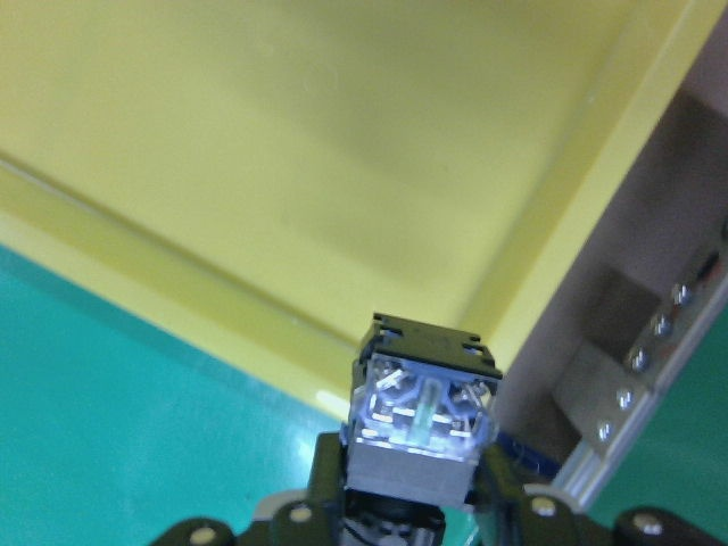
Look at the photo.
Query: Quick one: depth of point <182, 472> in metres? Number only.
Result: 0.289
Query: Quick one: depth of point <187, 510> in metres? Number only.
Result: 0.293
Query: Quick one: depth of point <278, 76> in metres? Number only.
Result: 0.247
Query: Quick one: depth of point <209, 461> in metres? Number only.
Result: 0.287
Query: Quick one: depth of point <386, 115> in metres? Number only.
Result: 0.248
